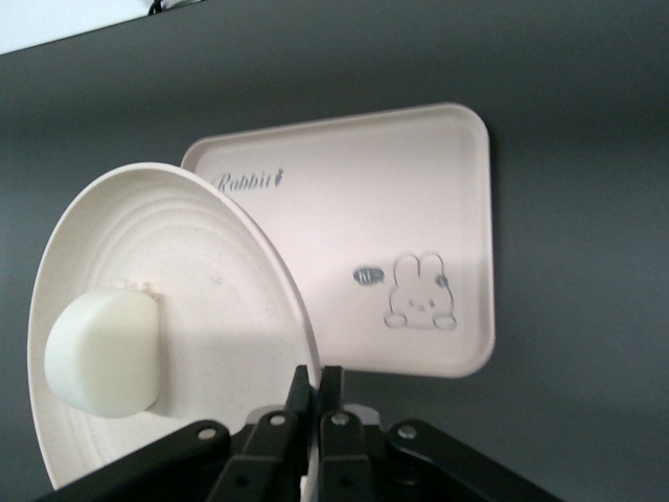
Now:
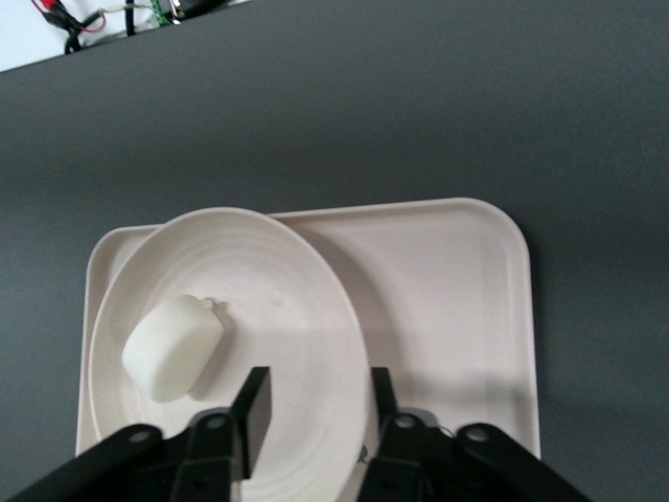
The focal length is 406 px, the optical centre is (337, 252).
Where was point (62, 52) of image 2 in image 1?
[146, 13]
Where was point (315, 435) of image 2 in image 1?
[347, 271]
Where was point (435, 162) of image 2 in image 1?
[429, 85]
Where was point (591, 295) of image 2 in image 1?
[527, 165]
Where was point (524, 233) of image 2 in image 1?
[486, 129]
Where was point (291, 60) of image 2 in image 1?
[328, 17]
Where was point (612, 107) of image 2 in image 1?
[543, 44]
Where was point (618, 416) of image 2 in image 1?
[541, 238]
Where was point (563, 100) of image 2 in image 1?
[514, 41]
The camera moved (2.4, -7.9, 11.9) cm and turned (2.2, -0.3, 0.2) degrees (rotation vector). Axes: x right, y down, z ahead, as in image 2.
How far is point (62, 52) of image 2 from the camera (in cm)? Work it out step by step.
Same point in image 1: (146, 13)
Lens distortion: small
With the camera's turn undone = (146, 13) rotated by (-2.2, 0.3, -0.2) degrees = (152, 35)
Disparity in x = 152 − 62 = 90 px
Pixels from centre = 152 − 337 = -185 px
Depth = (focal length × move right − pixels from centre × move ahead) ÷ disparity = (406 × 2.4 − (-185) × 11.9) ÷ 90 = (974.4 − (-2201.5)) ÷ 90 = 3175.9 ÷ 90 = 35.3 cm
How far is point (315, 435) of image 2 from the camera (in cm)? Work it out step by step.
Same point in image 1: (347, 271)
Lens distortion: small
With the camera's turn undone = (347, 271) rotated by (-2.2, 0.3, -0.2) degrees = (349, 287)
Disparity in y = 287 − 435 = -148 px
Pixels from centre = 287 − 252 = 35 px
Depth = (focal length × move down − pixels from centre × move ahead) ÷ disparity = (406 × (-7.9) − 35 × 11.9) ÷ (-148) = (-3207.4 − 416.5) ÷ (-148) = -3623.9 ÷ (-148) = 24.5 cm
